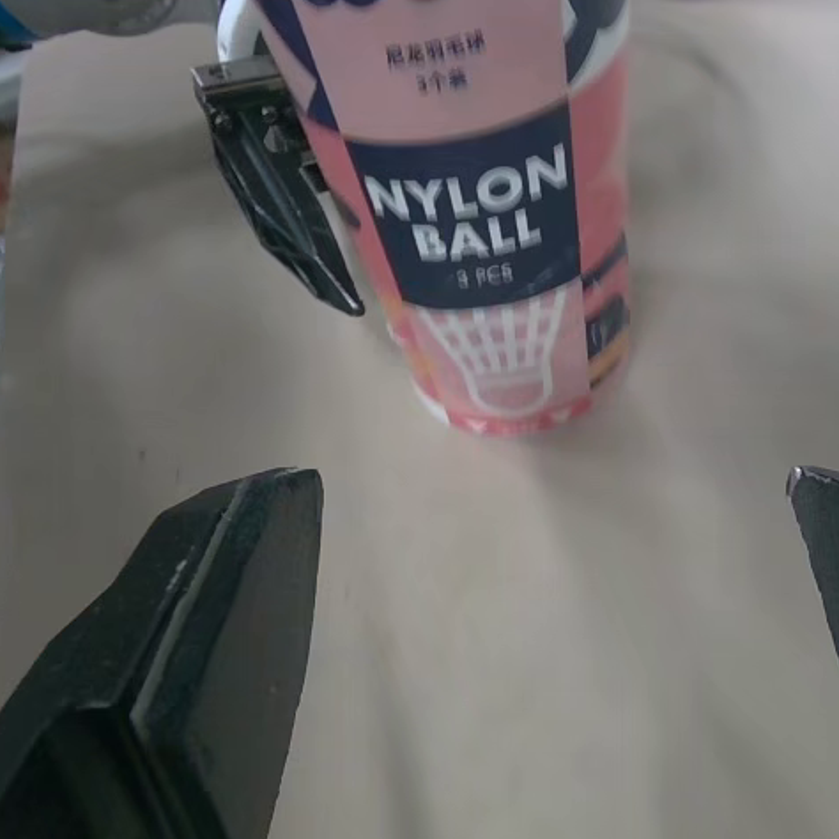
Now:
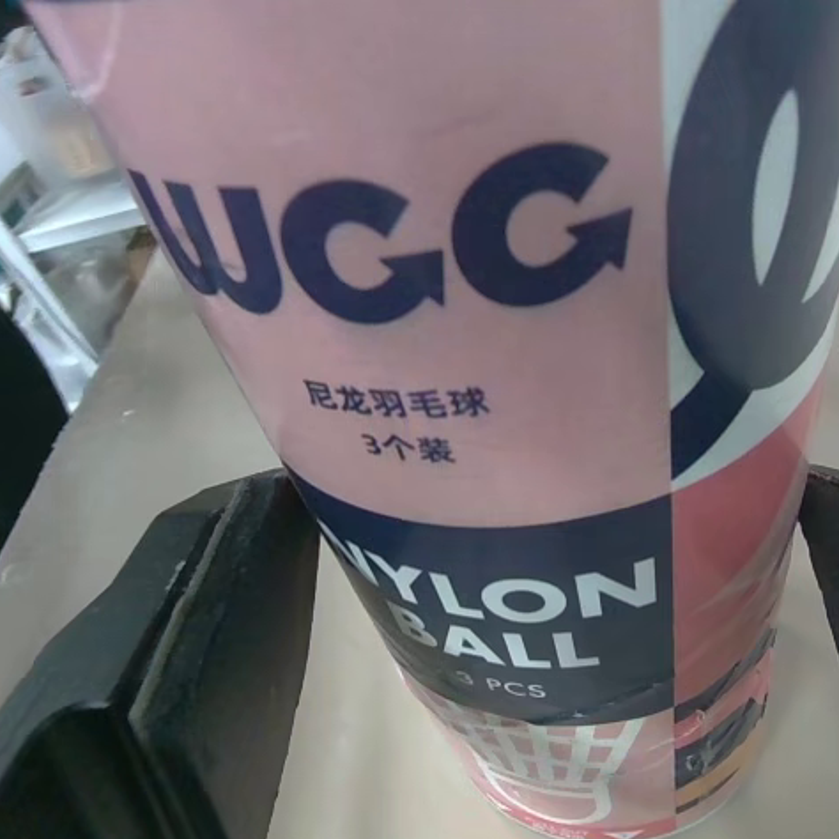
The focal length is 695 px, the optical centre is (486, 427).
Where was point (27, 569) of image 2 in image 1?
[49, 366]
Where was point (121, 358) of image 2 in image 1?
[46, 211]
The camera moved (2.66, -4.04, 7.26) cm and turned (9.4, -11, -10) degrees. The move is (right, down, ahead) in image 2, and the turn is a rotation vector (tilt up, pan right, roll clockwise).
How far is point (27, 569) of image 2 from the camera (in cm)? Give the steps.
Same point in image 1: (49, 366)
Lens distortion: small
Without the rotation = (49, 366) rotated by (-9.4, 11, 10) degrees = (225, 424)
Parallax in x = 225 - 27 = 198 px
Pixels from centre = 225 - 486 = -261 px
Depth = (focal length · move right - pixels from centre · move ahead) / parallax = (695 · 2.66 - (-261) · 7.26) / 198 = (1848.7 - (-1894.86)) / 198 = 3743.56 / 198 = 18.9 cm
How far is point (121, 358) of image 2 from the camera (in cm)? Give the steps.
Same point in image 1: (46, 211)
Lens distortion: small
Without the rotation = (46, 211) rotated by (-9.4, 11, 10) degrees = (255, 291)
Parallax in x = 255 - 121 = 134 px
Pixels from centre = 255 - 486 = -231 px
Depth = (focal length · move right - pixels from centre · move ahead) / parallax = (695 · 2.66 - (-231) · 7.26) / 134 = (1848.7 - (-1677.06)) / 134 = 3525.76 / 134 = 26.3 cm
